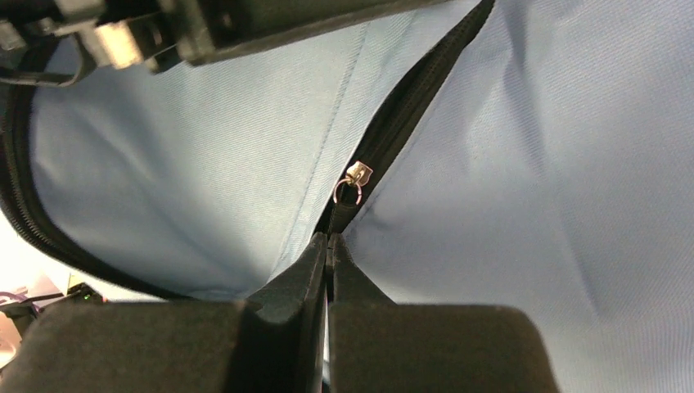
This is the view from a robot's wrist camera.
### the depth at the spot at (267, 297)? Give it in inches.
It's 3.1 inches away.

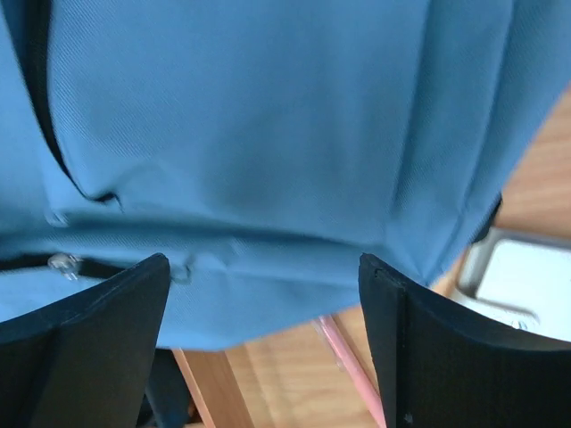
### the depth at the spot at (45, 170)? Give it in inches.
It's 6.5 inches away.

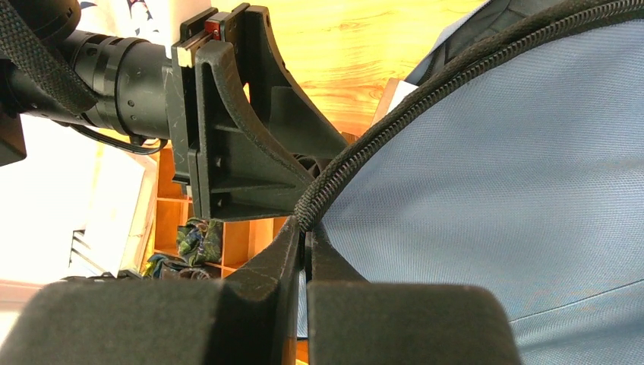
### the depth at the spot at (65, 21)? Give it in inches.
It's 6.2 inches away.

